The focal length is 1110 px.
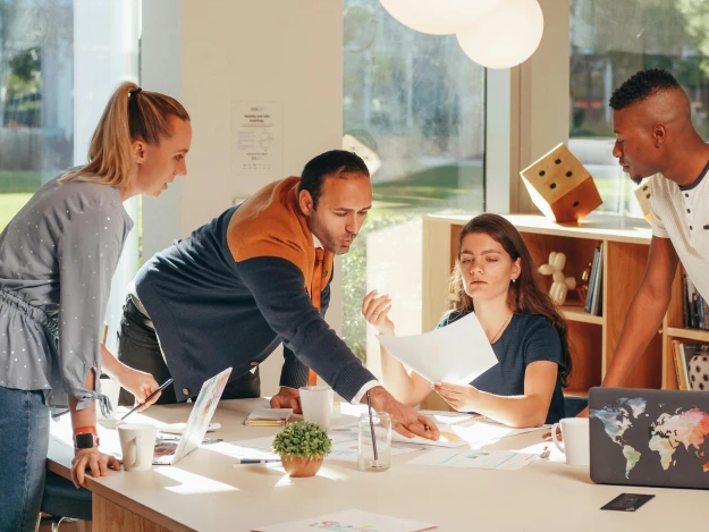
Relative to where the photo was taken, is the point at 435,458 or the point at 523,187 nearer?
the point at 435,458

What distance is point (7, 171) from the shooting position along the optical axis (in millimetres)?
4965

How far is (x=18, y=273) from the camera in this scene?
8.16ft

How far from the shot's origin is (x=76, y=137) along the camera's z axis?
503cm

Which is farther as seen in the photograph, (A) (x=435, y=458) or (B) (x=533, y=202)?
(B) (x=533, y=202)

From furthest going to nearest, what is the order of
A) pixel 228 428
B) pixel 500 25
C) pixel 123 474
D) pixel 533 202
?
pixel 533 202 > pixel 500 25 > pixel 228 428 > pixel 123 474

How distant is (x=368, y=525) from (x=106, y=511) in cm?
66

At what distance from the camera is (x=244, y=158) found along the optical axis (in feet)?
15.3

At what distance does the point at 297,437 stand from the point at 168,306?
981 millimetres

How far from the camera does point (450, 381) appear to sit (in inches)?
119

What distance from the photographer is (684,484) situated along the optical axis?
2.27 m

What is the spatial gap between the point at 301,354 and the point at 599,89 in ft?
11.0

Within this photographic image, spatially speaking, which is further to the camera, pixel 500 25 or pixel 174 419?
pixel 500 25

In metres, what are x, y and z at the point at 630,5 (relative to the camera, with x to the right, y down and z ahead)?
(1.40, -1.33, 5.61)

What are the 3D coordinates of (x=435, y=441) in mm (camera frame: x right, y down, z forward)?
(198, 433, 2737)

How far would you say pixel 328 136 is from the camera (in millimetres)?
4813

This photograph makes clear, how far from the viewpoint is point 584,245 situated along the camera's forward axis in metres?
5.18

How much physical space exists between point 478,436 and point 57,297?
3.60ft

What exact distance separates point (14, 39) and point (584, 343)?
2.88 metres

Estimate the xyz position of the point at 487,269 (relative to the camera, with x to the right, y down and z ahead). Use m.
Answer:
(0.41, 0.01, 3.39)

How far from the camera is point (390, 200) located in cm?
557

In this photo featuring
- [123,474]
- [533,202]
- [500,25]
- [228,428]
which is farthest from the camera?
[533,202]

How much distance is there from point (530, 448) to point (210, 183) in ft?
7.61
